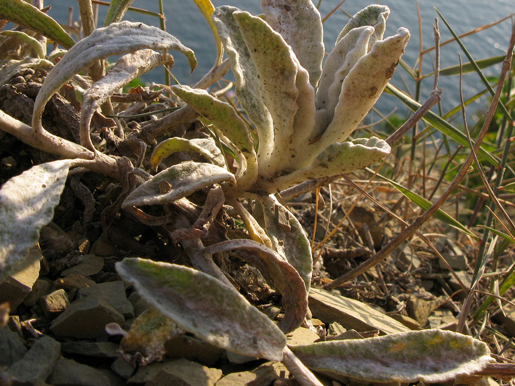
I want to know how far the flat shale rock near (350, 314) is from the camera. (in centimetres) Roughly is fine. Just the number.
27
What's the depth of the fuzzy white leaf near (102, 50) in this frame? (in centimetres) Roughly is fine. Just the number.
23
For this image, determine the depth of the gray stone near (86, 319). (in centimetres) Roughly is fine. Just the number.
22
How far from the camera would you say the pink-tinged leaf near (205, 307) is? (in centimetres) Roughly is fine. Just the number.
21
